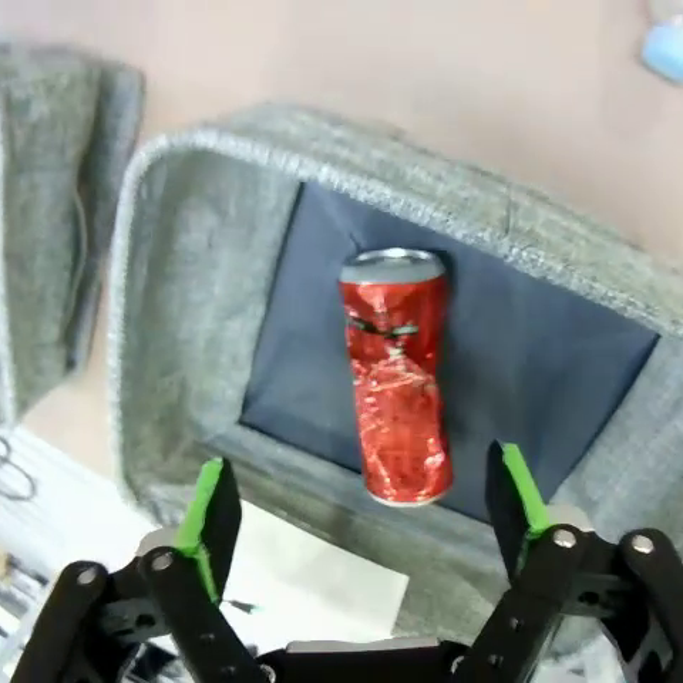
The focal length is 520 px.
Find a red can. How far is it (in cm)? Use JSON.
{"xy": [394, 392], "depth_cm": 24.6}
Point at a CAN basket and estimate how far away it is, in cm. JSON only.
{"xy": [175, 171], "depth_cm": 18.6}
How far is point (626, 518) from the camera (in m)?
0.254
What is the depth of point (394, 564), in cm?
30.3
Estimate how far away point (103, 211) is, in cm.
27.8
